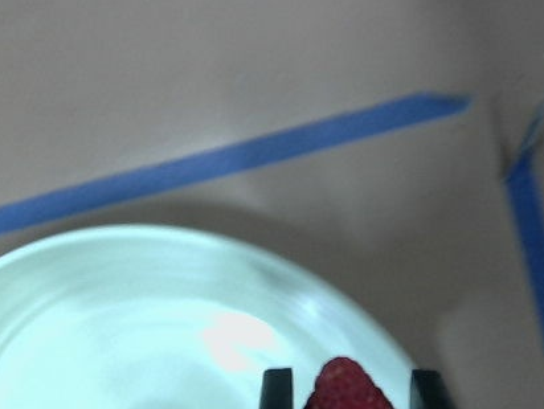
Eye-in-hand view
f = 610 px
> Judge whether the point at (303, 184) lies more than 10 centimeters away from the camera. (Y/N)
Y
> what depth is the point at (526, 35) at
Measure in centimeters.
Its depth is about 18.9 centimeters.
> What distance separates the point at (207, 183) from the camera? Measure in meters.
Roughly 0.207 meters.
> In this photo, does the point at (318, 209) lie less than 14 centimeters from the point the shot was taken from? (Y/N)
N
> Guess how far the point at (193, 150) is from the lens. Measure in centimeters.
I'd estimate 20.6 centimeters.
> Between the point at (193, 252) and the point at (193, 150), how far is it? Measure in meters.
Somewhere around 0.034 meters.
